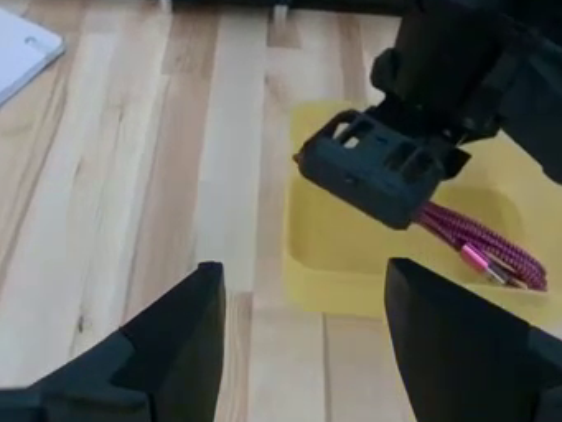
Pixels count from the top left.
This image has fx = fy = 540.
Q1. Is the spot at (379, 271) nearer to the point the photo was taken from than the spot at (238, 22)? Reply YES or NO.
A1. YES

Q2. Is the spot at (513, 93) nearer to the point the photo was taken from than the spot at (79, 236)? Reply YES or NO.
A2. YES

Q3. Is the spot at (239, 332) nearer to the point the photo was taken from than the spot at (351, 89)? Reply YES or NO.
A3. YES

Q4. What is the Euclidean distance between the spot at (239, 332) and the spot at (351, 89)?
A4. 0.234 m

Q5. Would you say the spot at (122, 142) lies more than 0.18 m from where the camera is? Reply YES or NO.
A5. YES

